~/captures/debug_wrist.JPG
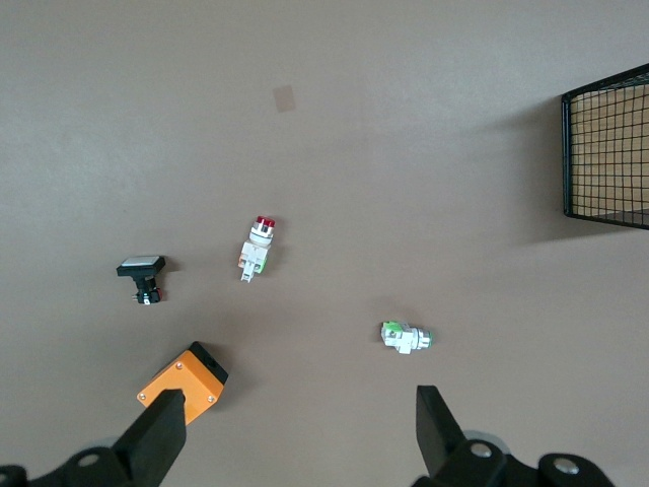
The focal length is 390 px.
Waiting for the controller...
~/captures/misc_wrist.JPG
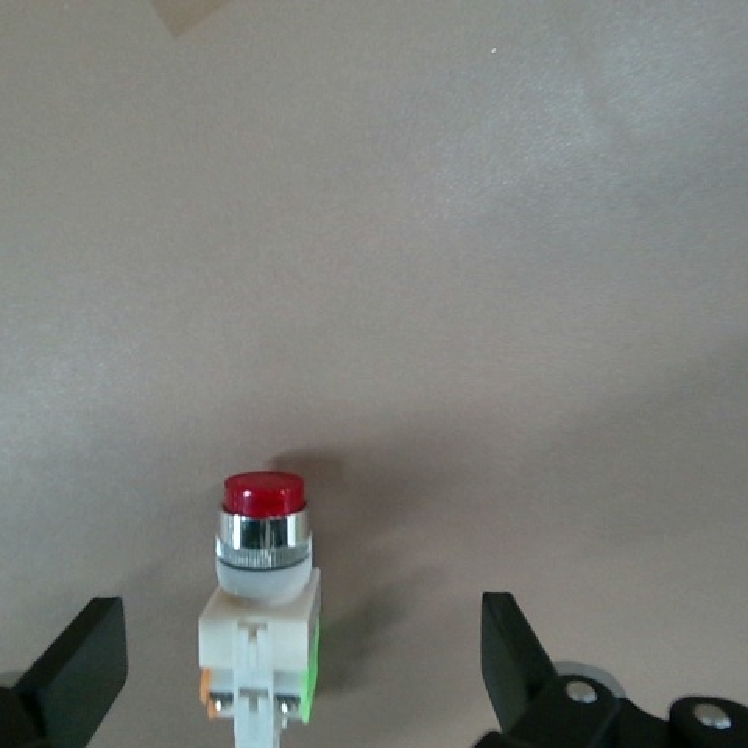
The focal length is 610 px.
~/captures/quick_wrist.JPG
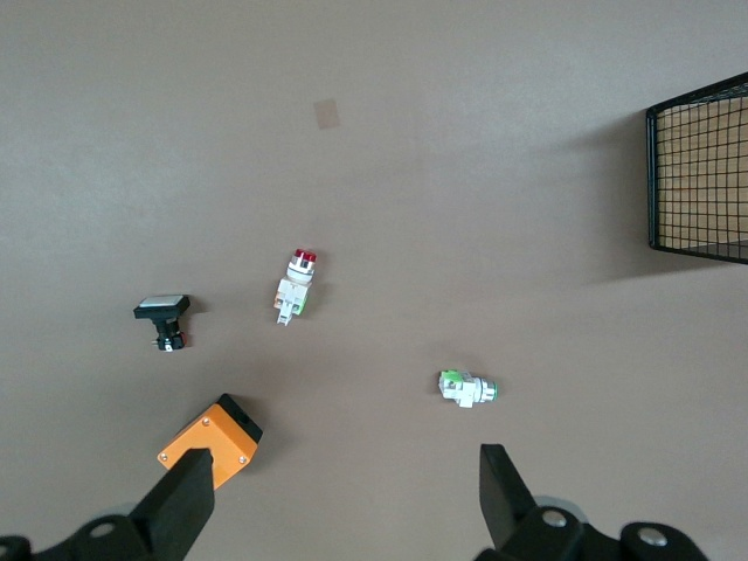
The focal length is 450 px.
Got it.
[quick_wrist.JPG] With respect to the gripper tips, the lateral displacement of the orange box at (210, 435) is 170 mm to the left.
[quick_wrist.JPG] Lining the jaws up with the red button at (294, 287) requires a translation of 81 mm to the left and 31 mm up.
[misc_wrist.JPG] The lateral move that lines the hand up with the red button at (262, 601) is 13 mm to the left.
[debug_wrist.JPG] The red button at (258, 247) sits 342 mm from the gripper's fingertips.
